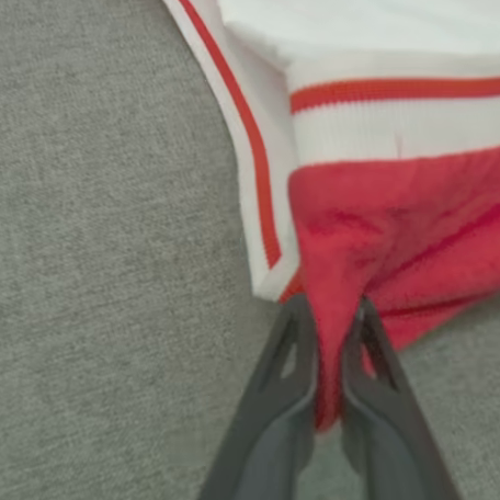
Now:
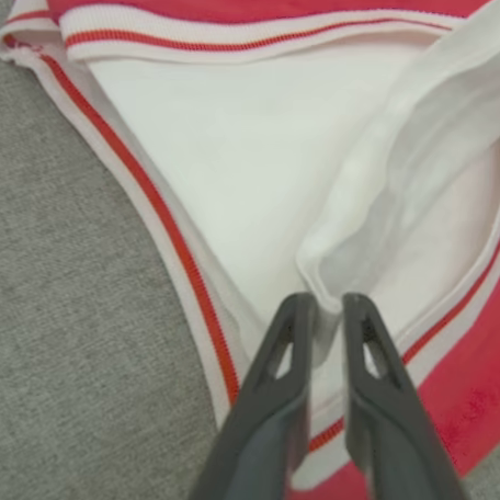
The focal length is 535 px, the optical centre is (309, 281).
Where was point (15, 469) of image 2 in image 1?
[35, 206]
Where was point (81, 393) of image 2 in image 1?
[108, 159]
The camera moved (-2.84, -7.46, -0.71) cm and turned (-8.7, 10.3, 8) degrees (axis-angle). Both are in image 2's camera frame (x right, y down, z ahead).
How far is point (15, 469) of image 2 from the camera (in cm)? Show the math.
In image 1: (35, 206)
Lens distortion: small
With the camera's turn undone = (35, 206) rotated by (8.7, -10.3, -8) degrees = (-127, 159)
Shift in y = 159 - 469 = -310 px
Pixels from centre = 159 - 281 = -122 px
Depth = (focal length * move down - pixels from centre * move ahead) / shift = (535 * (-7.46) - (-122) * (-0.71)) / (-310) = (-3991.1 - 86.62) / (-310) = -4077.72 / (-310) = 13.2 cm
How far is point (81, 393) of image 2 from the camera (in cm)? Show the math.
In image 1: (108, 159)
Lens distortion: small
With the camera's turn undone = (108, 159) rotated by (8.7, -10.3, -8) degrees = (-48, 95)
Shift in y = 95 - 393 = -298 px
Pixels from centre = 95 - 281 = -186 px
Depth = (focal length * move down - pixels from centre * move ahead) / shift = (535 * (-7.46) - (-186) * (-0.71)) / (-298) = (-3991.1 - 132.06) / (-298) = -4123.16 / (-298) = 13.8 cm
